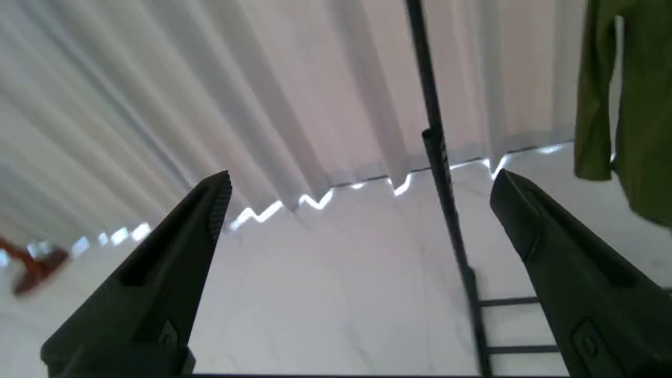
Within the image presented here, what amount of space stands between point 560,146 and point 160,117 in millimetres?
1626

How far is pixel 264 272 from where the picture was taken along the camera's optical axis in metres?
1.489

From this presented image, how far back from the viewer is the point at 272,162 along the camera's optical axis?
153.0 cm

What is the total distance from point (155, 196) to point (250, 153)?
67.1cm

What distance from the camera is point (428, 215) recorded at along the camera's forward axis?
1.376m

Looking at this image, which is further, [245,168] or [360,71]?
[245,168]

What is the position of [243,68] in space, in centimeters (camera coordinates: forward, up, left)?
(121.8, 43.6, 32.4)

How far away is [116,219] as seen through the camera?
1.948 m

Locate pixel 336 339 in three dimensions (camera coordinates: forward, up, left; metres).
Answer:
(1.155, -0.508, -0.010)

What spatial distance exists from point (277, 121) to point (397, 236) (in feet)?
2.189

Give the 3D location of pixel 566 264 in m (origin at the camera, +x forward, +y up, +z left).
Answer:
(0.132, -0.029, -0.091)

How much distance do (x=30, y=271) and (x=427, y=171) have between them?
99.33 inches

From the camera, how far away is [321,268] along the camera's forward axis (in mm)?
1388

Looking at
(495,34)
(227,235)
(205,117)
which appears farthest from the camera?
(227,235)

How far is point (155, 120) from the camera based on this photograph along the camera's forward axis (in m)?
1.387

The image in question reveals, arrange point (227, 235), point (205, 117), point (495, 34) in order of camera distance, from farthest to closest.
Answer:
point (227, 235)
point (205, 117)
point (495, 34)

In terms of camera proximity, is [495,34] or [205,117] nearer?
[495,34]

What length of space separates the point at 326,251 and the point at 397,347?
1.645 ft

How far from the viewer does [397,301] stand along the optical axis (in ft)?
3.833

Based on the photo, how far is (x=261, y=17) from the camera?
1122 millimetres

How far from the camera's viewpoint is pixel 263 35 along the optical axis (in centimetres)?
117.0

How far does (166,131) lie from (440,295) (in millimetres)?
1250
